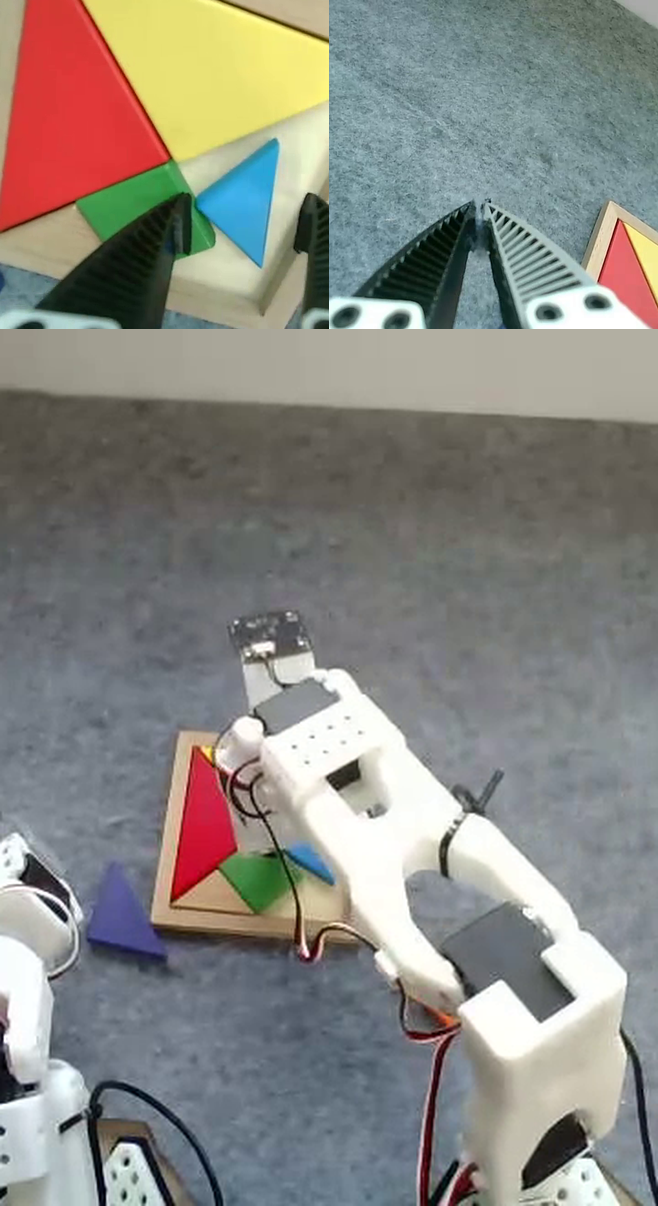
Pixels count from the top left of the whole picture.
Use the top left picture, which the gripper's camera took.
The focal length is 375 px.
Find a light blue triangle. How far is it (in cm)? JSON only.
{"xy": [243, 184], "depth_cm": 12.1}
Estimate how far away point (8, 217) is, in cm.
12.9
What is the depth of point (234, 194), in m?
0.123
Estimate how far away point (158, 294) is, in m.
0.093
